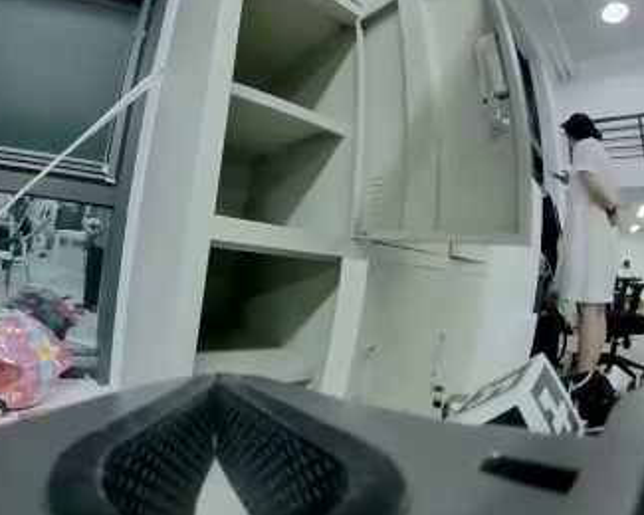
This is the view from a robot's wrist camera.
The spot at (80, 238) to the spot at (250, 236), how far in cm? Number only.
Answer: 89.5
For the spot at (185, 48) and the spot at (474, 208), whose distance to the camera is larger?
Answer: spot at (185, 48)
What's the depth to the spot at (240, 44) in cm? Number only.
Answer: 58.0
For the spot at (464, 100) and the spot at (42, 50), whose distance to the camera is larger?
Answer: spot at (42, 50)
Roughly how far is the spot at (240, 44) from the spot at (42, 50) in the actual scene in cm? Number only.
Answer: 81.5
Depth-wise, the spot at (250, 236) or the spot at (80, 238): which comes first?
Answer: spot at (250, 236)
